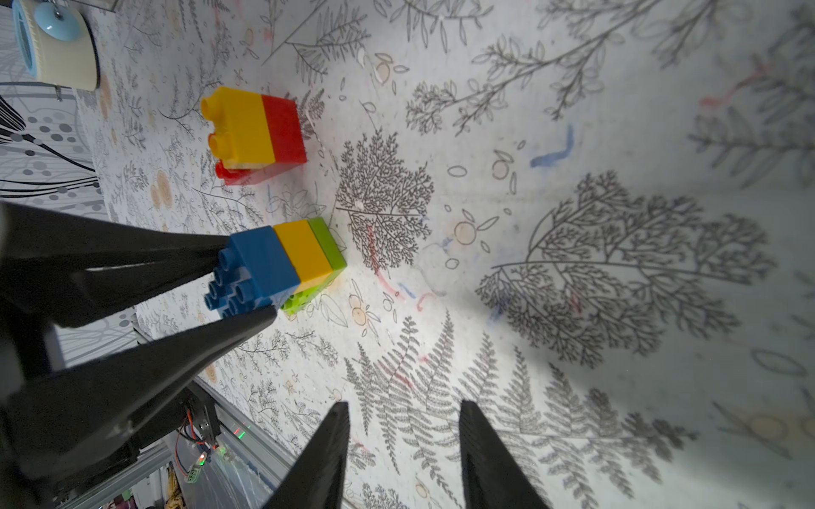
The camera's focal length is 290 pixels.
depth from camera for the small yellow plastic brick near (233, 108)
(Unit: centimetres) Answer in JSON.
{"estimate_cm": 13.2}
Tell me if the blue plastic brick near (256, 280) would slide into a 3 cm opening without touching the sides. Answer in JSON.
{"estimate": false}
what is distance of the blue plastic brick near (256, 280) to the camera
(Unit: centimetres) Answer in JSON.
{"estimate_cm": 12.4}
